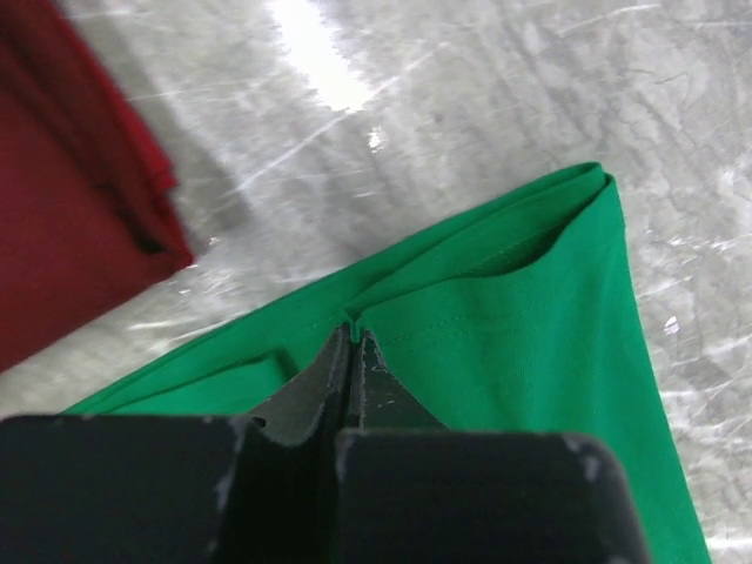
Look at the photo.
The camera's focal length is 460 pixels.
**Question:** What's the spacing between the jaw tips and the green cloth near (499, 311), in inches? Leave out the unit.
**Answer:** 2.3

